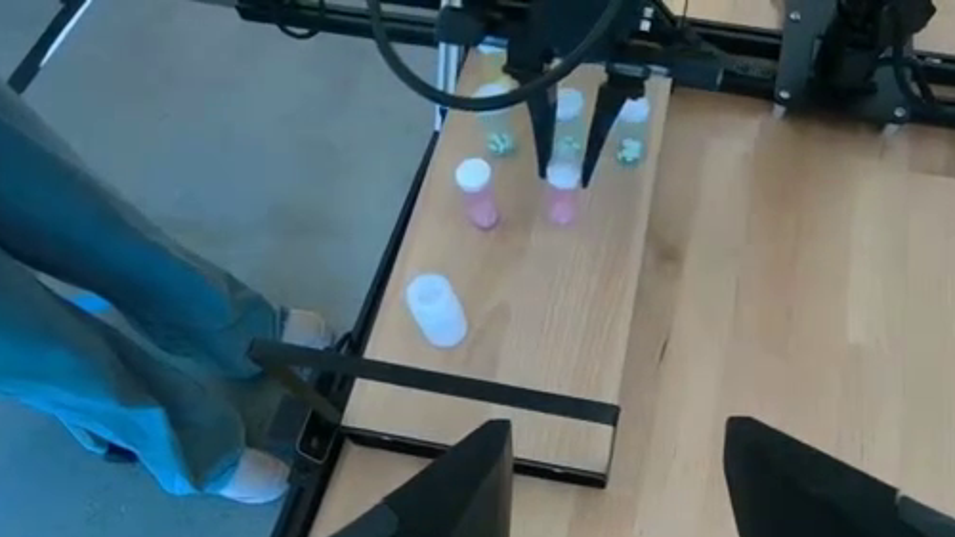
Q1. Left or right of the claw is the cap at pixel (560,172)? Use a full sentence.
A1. For alignment with the cap at pixel (560,172), the direction of travel is left.

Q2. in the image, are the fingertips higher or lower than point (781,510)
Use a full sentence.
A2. The fingertips are higher in the image.

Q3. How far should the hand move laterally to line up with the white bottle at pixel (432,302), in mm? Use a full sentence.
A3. Lining my fingers up with the white bottle at pixel (432,302) takes a sideways move of 105 mm left.

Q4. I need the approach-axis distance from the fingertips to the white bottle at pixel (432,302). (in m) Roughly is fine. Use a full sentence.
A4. The axial distance from the jaws to the white bottle at pixel (432,302) is 0.31 m.

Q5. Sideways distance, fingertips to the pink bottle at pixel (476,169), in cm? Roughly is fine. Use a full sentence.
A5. The side-to-side move that centers the gripper on the pink bottle at pixel (476,169) is 8 cm left.

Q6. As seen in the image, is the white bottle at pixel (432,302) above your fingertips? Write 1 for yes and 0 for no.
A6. 1.

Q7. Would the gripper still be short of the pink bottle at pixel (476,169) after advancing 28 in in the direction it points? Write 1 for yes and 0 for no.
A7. 0

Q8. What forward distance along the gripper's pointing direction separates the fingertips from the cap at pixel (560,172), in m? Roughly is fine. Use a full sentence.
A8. The approach depth from the fingertips to the cap at pixel (560,172) is about 0.35 m.

